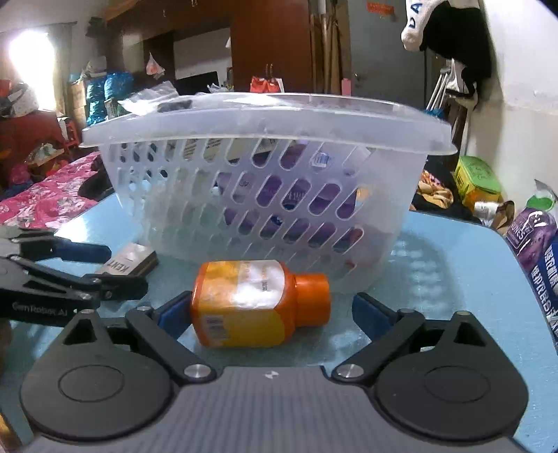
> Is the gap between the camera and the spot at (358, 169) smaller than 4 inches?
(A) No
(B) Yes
(A)
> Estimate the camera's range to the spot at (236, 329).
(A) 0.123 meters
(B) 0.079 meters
(A)
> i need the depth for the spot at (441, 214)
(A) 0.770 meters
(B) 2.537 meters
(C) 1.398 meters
(A)
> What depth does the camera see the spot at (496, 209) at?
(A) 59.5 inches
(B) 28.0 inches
(B)
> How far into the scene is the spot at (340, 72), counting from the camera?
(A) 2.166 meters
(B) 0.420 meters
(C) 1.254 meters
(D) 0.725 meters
(A)
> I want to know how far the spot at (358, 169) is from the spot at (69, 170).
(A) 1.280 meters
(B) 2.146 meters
(B)
